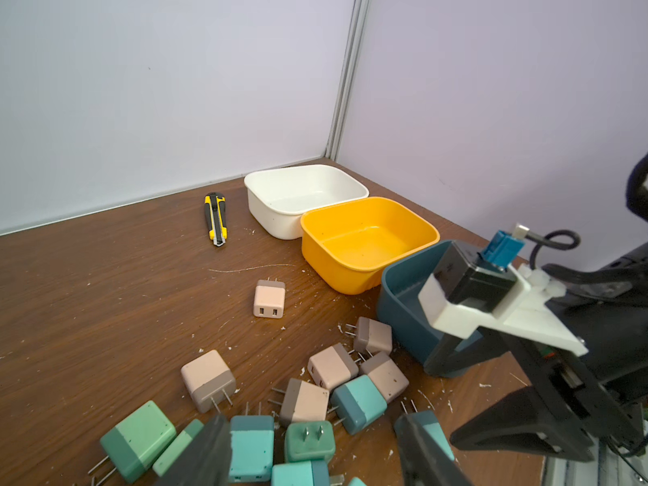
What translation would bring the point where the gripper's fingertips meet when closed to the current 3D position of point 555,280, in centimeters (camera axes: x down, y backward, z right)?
(-3.5, -8.5, 14.8)

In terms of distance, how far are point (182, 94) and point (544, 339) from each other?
63.2 cm

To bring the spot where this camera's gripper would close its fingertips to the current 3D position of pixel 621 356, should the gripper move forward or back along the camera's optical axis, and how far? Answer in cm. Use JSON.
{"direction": "forward", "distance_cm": 7.2}

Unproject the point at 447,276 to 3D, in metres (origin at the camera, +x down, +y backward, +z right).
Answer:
(0.020, -0.175, 0.077)

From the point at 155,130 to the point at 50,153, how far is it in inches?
6.46

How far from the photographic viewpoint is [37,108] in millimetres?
389

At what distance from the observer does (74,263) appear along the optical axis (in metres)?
0.370

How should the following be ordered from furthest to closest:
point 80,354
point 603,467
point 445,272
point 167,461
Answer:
point 603,467 > point 80,354 > point 167,461 > point 445,272

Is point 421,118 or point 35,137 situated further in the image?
point 421,118

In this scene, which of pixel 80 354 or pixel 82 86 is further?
pixel 82 86

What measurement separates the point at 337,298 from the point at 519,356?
0.254 meters

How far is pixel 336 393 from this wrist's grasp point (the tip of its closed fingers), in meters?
0.208

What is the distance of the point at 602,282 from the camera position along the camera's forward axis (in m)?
0.179

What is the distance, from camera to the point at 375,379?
0.974 feet

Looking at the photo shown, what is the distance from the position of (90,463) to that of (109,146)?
0.461 metres

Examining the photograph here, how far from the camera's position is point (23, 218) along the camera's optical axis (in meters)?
0.414

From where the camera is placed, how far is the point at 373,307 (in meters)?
0.419

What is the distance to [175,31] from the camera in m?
0.482

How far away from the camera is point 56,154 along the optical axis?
0.423m

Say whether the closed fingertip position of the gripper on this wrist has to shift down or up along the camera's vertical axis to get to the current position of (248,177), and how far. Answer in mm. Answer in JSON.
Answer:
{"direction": "up", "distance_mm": 175}

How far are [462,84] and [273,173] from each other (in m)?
0.476

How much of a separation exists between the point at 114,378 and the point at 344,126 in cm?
84.4

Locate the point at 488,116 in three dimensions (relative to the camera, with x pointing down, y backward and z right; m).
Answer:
(-0.261, -0.653, 0.366)

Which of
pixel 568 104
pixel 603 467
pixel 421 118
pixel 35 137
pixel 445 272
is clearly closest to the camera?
pixel 445 272

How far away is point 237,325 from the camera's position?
0.345 metres

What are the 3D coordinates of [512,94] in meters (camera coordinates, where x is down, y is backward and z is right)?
(-0.289, -0.618, 0.393)

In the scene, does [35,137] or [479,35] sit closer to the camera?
[35,137]
